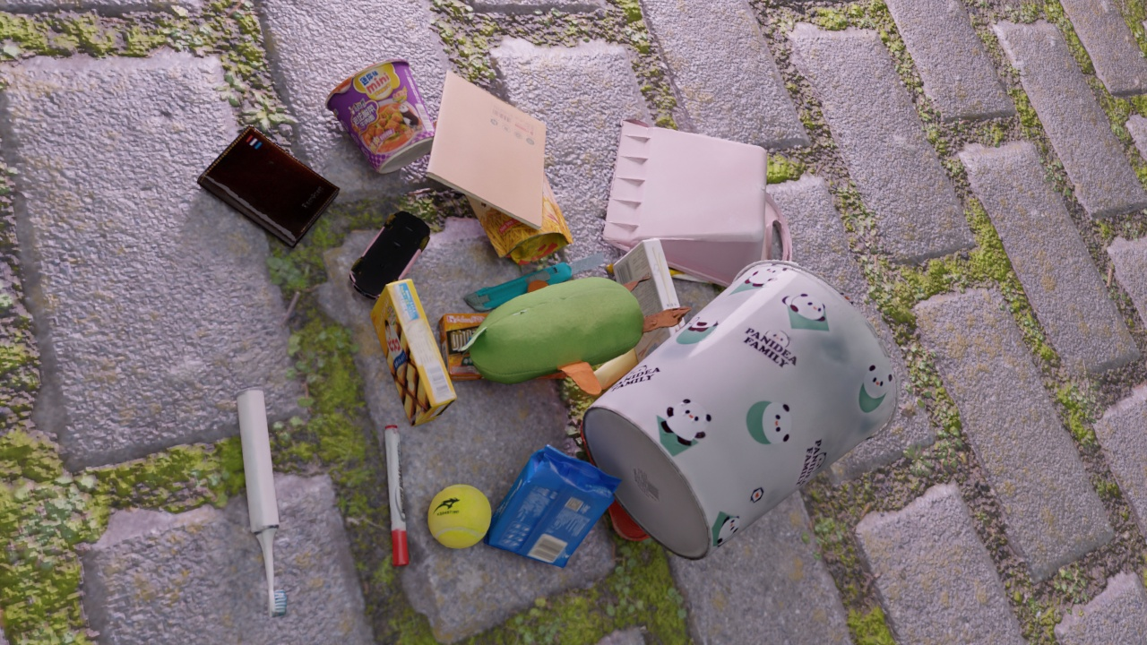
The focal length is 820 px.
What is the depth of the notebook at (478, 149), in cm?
98.9
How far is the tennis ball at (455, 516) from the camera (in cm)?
85.1
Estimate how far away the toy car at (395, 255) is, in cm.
93.3
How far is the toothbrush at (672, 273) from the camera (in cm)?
110.2
